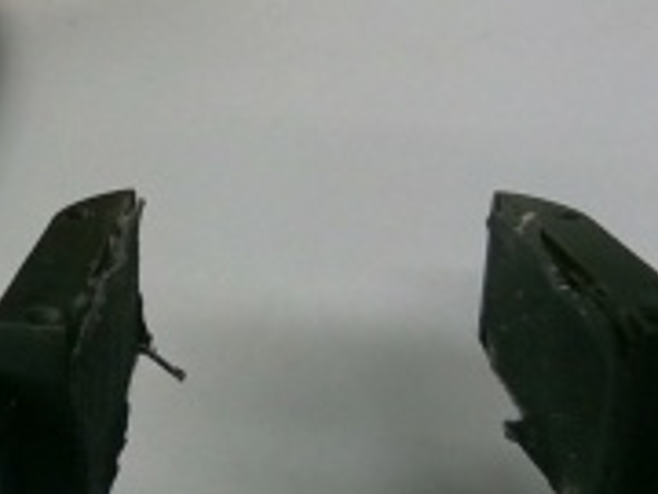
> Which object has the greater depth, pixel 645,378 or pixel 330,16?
pixel 330,16
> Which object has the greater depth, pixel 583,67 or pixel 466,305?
pixel 583,67
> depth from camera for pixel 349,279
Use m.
0.15
